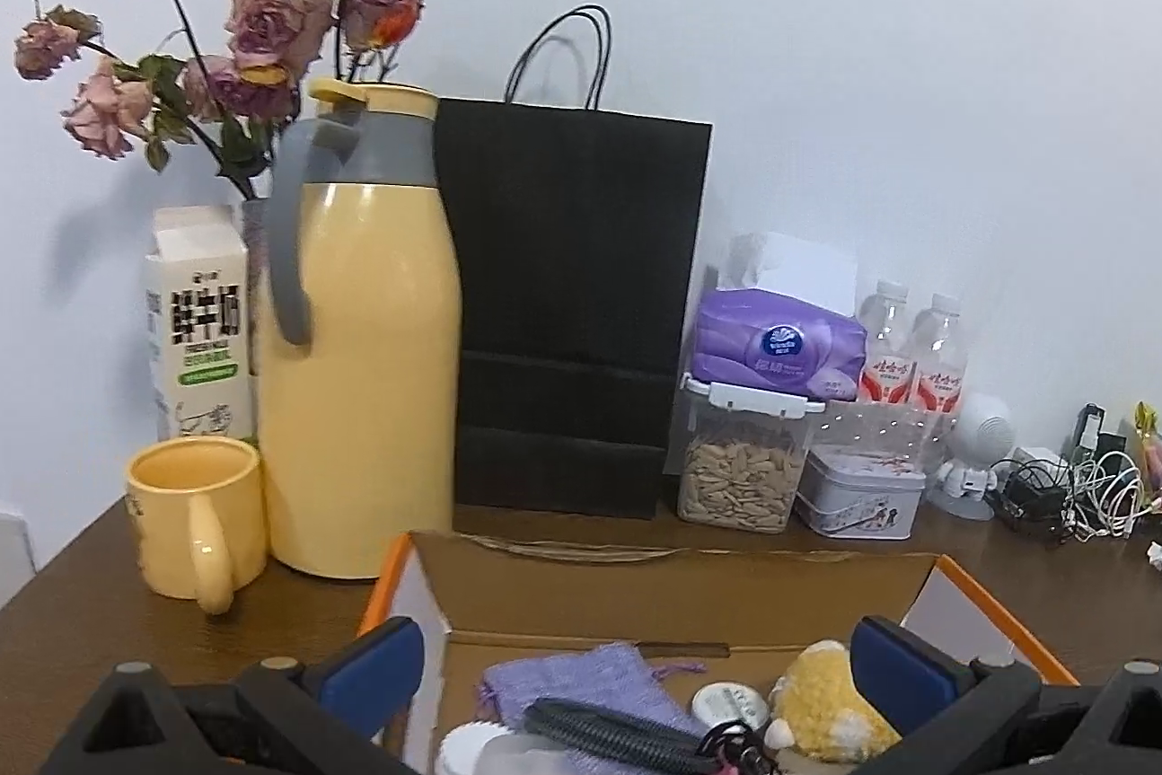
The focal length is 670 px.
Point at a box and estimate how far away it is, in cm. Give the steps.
Location: (849, 494)
Opposite edges: (854, 538), (866, 454)
Apparent span = sqrt((866 - 854)^2 + (538 - 454)^2) = 85 px
Actual span ≈ 7.8 cm
Depth = focal length * actual span / apparent span = 670 * 7.8 / 85 = 61.5 cm
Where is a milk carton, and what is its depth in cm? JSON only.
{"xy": [196, 271], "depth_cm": 40.1}
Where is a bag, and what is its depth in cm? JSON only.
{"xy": [570, 206], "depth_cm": 48.7}
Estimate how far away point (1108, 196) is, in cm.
62.8
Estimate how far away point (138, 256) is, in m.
0.54
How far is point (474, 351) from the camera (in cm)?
51.9
